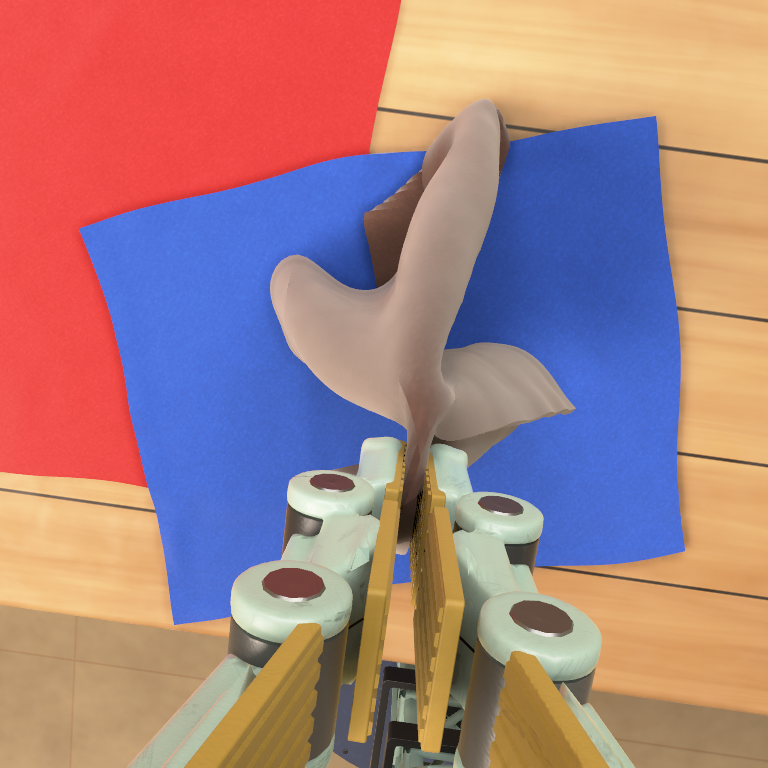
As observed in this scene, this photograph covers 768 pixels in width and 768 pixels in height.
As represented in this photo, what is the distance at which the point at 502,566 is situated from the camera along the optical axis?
149 mm

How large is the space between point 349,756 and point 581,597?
0.79 metres

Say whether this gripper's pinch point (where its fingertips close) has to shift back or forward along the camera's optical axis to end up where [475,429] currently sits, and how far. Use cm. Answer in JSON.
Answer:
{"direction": "forward", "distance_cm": 4.7}

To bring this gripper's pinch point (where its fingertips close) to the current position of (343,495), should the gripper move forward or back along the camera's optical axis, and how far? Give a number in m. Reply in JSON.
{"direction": "back", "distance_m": 0.033}

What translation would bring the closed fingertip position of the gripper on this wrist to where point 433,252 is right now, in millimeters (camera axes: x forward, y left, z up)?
(68, -12, 86)

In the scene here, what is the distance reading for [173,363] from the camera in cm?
50.9

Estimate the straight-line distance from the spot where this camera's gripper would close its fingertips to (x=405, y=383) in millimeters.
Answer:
38

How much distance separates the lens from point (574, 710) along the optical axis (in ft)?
0.34

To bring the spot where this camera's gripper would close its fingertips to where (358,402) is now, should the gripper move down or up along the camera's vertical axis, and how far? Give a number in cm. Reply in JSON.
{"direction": "up", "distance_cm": 3.1}

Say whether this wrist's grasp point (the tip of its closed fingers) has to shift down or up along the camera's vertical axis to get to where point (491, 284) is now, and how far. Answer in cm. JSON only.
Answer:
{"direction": "up", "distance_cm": 10.4}

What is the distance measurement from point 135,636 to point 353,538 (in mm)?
1437

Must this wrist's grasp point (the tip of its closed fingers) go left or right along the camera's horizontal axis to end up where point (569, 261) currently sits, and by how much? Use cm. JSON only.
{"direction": "right", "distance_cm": 11.6}

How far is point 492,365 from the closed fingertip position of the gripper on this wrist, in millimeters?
158

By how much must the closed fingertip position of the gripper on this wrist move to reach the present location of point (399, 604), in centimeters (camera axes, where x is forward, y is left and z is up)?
(34.6, -0.5, -12.8)

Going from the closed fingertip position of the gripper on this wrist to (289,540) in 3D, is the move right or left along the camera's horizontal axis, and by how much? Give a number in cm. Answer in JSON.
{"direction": "left", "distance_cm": 2.8}

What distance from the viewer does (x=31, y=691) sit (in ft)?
4.80

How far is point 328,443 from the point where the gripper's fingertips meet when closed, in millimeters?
319

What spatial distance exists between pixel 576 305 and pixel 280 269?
0.20 m

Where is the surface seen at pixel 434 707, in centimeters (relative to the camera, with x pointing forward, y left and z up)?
(13.5, -0.9, -6.0)

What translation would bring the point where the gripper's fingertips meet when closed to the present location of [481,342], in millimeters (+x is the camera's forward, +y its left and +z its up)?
(296, -60, 66)
